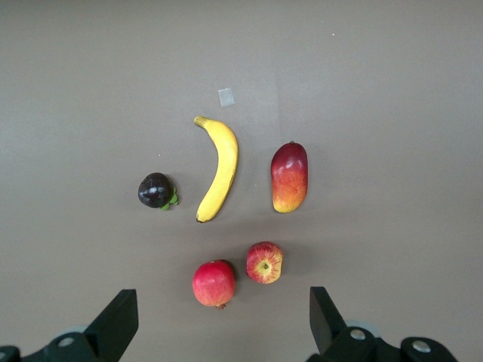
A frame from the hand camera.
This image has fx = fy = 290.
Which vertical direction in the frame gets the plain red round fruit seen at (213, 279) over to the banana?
up
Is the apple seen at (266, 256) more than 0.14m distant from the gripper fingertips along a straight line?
yes
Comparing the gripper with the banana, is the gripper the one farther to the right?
yes
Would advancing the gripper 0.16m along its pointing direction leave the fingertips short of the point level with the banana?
yes
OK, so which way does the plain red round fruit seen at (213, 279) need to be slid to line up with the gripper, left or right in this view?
right
